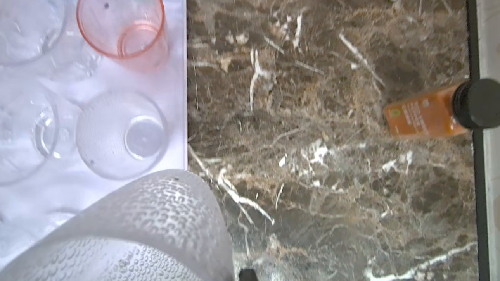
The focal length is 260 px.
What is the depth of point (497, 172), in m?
0.379
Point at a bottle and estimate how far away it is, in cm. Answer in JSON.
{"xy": [471, 105], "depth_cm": 22.1}
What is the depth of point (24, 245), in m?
0.277
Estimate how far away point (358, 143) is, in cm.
32.3
